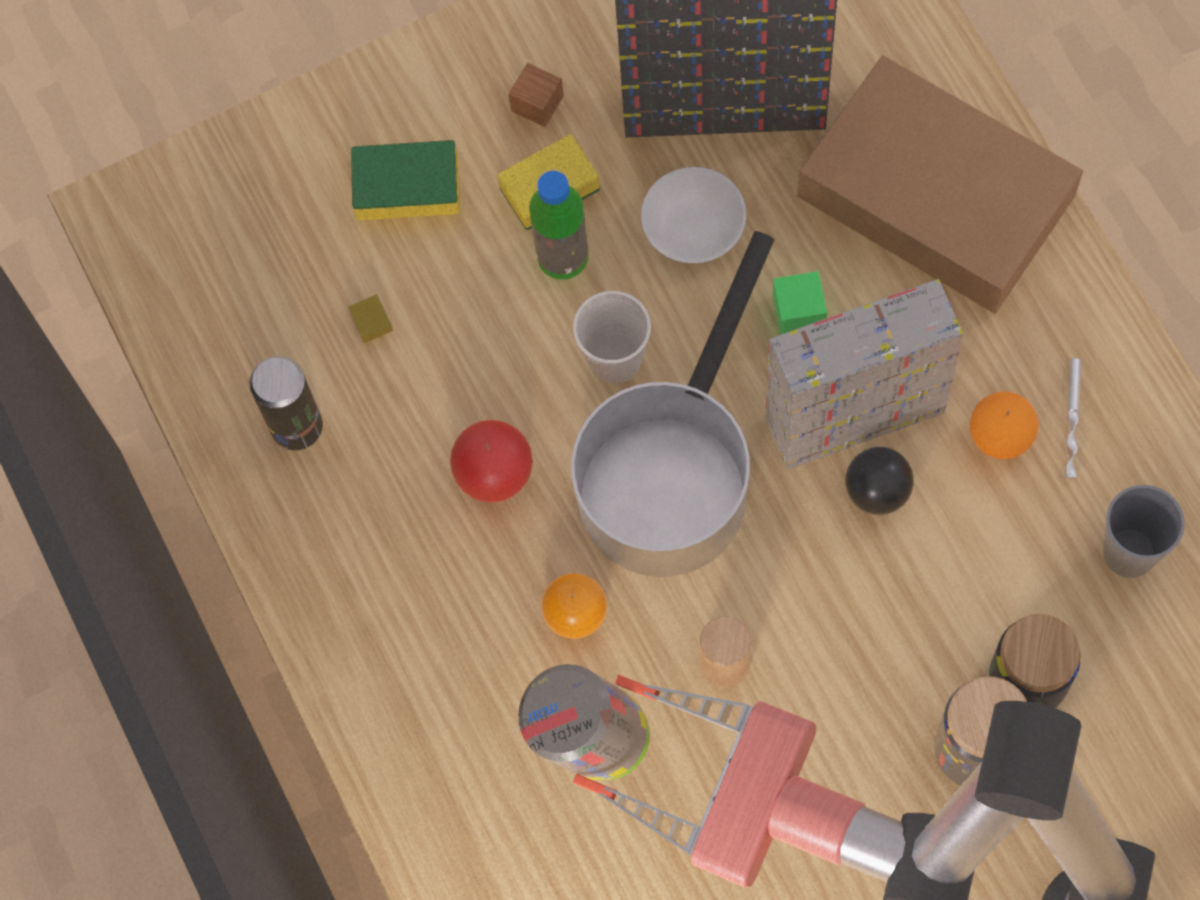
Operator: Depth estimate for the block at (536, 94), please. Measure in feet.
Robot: 8.9 feet
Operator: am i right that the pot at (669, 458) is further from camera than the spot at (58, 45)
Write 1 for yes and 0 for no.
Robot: 0
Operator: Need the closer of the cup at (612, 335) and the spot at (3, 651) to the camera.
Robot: the cup at (612, 335)
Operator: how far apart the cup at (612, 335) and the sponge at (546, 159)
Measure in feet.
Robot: 0.6 feet
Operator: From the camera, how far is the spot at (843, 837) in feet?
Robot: 7.0 feet
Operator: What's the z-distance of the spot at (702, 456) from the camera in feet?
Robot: 8.6 feet
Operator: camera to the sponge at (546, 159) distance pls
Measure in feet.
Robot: 8.8 feet
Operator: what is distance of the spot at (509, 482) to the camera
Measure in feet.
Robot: 8.4 feet
